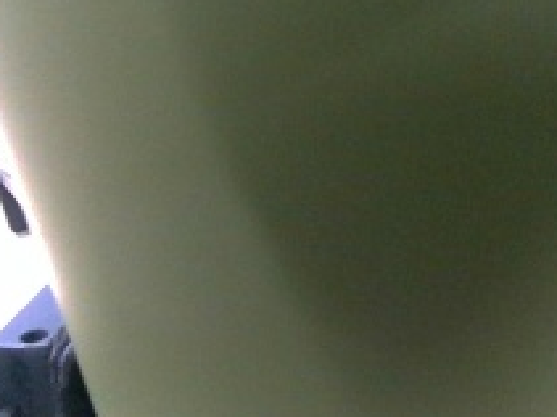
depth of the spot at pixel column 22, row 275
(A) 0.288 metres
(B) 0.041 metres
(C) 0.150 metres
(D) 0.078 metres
(A)
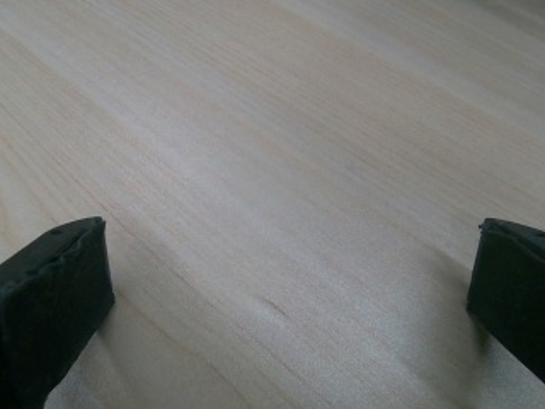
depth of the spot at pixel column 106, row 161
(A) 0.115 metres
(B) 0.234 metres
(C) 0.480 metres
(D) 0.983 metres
(A)
